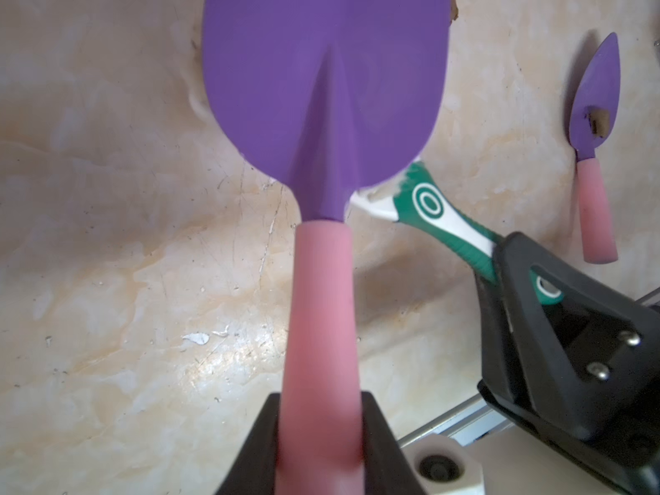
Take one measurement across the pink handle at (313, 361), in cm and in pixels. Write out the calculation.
Actual size ≈ 1.9 cm
Endpoints: (285, 361), (357, 361)
Size in pixels = 357 - 285 = 72 px
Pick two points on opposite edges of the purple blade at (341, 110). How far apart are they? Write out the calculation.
Actual size ≈ 7.4 cm
Endpoints: (212, 110), (438, 110)
Size in pixels = 438 - 212 = 226 px
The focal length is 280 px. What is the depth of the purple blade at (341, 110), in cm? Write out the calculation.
Depth = focal length × actual size / size in pixels = 280 × 7.4 / 226 = 9.2 cm
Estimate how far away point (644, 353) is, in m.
0.125
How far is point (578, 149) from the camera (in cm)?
29.8
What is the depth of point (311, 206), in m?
0.088
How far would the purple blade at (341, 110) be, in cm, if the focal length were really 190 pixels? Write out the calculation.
Depth = focal length × actual size / size in pixels = 190 × 7.4 / 226 = 6.2 cm
